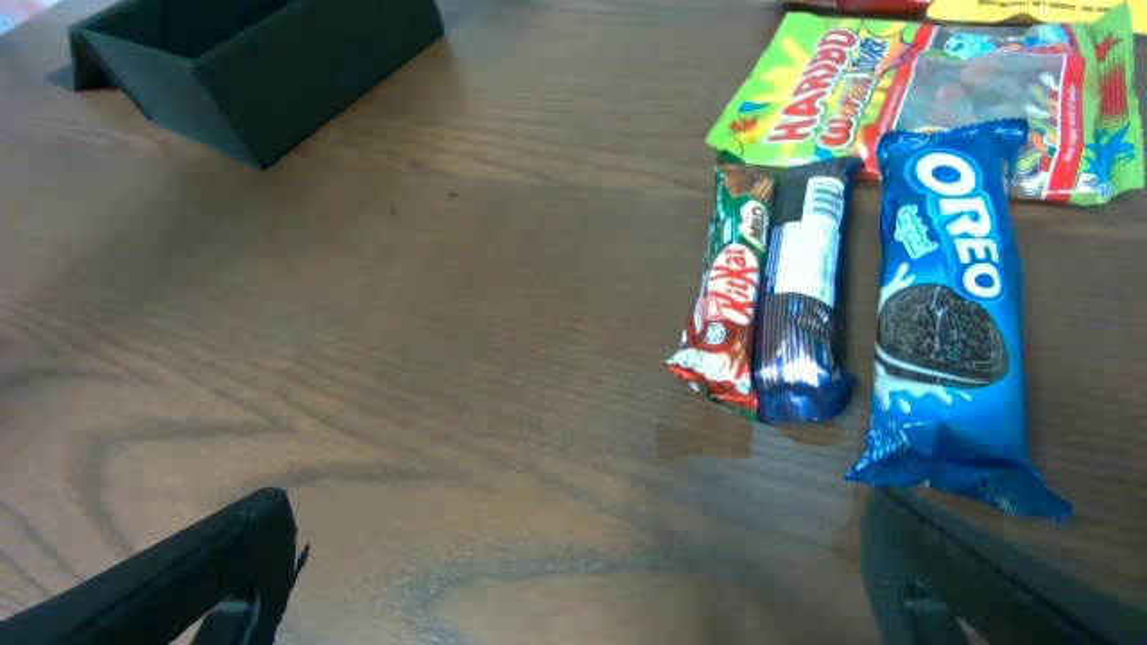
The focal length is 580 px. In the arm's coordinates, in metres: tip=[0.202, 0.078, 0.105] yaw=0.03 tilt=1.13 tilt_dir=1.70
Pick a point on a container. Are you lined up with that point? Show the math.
Container: at (251, 65)
Spot straight below the gripper: below the picture
Error right in the picture: about -0.218 m
Error up in the picture: about 0.327 m
Picture right, in the arm's axes = (cos(yaw), sin(yaw)) = (cos(0.03), sin(0.03)) = (1.000, 0.030)
Picture up, in the arm's axes = (-sin(yaw), cos(yaw)) = (-0.030, 1.000)
Move = error right * picture right + error up * picture up = -0.218 * (1.000, 0.030) + 0.327 * (-0.030, 1.000) = (-0.228, 0.320) m
Target = tip + move = (0.202, 0.078) + (-0.228, 0.320) = (-0.026, 0.398) m
Distance to move = sqrt((-0.228)^2 + 0.320^2) = 0.393 m
Lined up (within 0.02 m)? 0.393 >= 0.02, so no
